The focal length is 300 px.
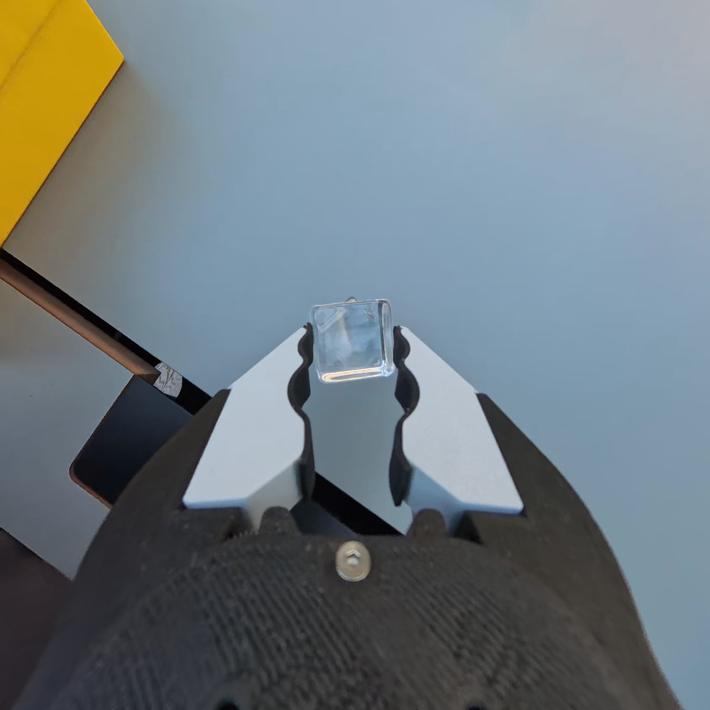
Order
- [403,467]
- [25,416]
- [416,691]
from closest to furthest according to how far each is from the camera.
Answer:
[416,691]
[403,467]
[25,416]

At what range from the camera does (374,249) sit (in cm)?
23.2

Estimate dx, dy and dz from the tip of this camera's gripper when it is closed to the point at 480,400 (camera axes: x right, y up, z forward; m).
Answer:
(0.038, -0.028, -0.063)

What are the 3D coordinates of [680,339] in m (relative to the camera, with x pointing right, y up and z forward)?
(0.242, 0.011, 0.221)

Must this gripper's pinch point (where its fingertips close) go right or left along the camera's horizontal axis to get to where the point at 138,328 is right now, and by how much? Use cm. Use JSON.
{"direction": "left", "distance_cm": 17.1}

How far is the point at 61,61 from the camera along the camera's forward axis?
0.21 metres

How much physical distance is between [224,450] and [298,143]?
252 millimetres

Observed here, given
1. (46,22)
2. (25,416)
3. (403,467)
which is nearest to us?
(403,467)

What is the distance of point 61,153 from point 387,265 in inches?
10.85

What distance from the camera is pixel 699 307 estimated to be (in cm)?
22.1

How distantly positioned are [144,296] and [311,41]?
244 millimetres

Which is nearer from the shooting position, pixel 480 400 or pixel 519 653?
pixel 519 653

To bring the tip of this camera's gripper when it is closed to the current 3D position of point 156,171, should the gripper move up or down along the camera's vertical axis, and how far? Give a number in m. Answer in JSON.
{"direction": "up", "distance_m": 0.133}

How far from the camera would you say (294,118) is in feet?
0.78

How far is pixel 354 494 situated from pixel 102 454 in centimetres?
19.9

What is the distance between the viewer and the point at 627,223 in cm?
22.5

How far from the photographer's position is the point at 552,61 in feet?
0.76

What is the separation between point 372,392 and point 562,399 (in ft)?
0.47

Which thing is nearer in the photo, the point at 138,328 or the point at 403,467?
the point at 403,467

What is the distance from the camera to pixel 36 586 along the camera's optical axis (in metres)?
0.21

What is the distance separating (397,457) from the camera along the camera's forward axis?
0.266ft

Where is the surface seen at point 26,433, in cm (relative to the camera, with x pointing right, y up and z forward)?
(-26.0, -6.2, 23.5)

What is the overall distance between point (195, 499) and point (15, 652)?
0.848 ft

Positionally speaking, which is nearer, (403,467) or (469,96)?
(403,467)

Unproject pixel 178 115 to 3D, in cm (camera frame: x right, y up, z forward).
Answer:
(-14.2, 19.3, 24.0)

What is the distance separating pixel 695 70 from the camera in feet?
0.74

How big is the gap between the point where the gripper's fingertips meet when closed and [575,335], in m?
0.18
